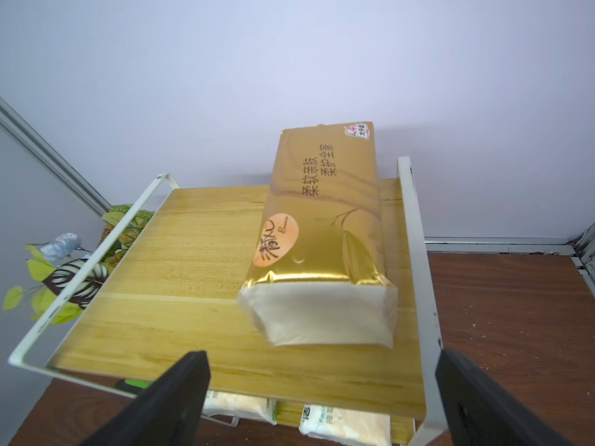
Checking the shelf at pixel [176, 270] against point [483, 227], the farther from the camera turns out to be point [483, 227].
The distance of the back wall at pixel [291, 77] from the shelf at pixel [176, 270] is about 32 cm.
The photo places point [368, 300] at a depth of 13 cm.
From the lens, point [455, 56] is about 33 cm away.
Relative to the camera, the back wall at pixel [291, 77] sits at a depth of 40 cm.
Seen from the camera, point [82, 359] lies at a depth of 20 cm.
